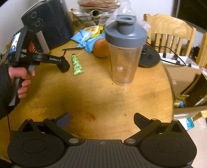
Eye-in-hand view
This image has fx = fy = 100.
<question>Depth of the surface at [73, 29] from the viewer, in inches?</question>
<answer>19.4 inches</answer>
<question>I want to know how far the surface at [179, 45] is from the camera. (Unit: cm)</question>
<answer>44.0 centimetres</answer>
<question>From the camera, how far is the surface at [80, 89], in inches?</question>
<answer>12.2 inches</answer>
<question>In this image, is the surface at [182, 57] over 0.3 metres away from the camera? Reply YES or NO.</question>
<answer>YES</answer>
